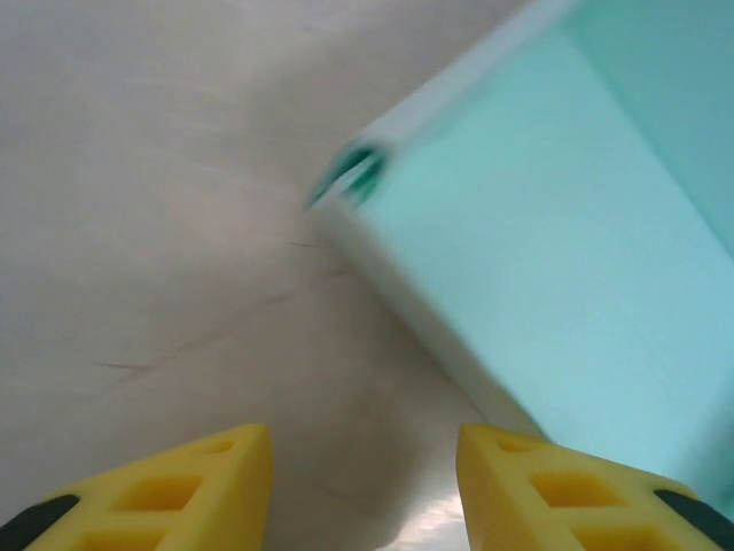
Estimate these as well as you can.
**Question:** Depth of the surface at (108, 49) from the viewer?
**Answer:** approximately 0.100 metres

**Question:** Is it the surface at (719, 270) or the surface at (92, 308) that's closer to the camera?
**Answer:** the surface at (92, 308)

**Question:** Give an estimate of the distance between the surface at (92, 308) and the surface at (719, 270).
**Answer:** approximately 0.168 metres

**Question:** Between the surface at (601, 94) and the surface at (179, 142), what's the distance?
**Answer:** approximately 0.113 metres

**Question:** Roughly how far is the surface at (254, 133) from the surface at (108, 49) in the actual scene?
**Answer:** approximately 0.036 metres

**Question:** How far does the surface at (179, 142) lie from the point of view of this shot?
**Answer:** approximately 0.102 metres

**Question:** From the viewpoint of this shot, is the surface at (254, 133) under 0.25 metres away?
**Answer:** yes

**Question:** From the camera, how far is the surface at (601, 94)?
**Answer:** approximately 0.125 metres

